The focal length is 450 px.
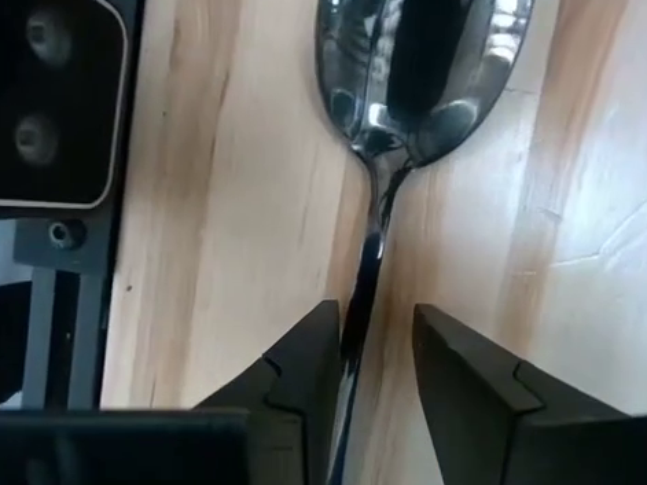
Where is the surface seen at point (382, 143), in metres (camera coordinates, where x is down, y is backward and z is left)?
(-0.022, -0.098, -0.013)

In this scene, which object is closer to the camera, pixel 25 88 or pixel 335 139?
pixel 25 88

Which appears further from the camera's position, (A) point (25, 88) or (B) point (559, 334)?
(B) point (559, 334)

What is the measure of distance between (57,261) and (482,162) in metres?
0.104

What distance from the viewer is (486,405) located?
6.4cm

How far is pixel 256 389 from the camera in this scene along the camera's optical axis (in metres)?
0.064

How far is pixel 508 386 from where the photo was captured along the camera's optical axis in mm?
63

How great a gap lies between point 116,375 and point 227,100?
73 mm

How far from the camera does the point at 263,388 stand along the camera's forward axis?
2.53 inches

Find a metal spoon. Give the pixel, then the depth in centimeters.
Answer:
(423, 65), 9.4 centimeters

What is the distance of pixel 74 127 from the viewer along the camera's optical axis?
91 mm

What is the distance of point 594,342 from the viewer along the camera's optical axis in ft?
0.343

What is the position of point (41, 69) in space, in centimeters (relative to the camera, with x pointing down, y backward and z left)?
(-3.1, -8.1, 5.0)

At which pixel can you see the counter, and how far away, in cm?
(611,271), 10.3 cm

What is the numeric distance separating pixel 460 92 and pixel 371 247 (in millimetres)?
39

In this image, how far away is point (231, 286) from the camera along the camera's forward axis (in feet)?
0.358

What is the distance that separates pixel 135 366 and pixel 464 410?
8.1cm

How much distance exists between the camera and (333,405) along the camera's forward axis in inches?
3.68
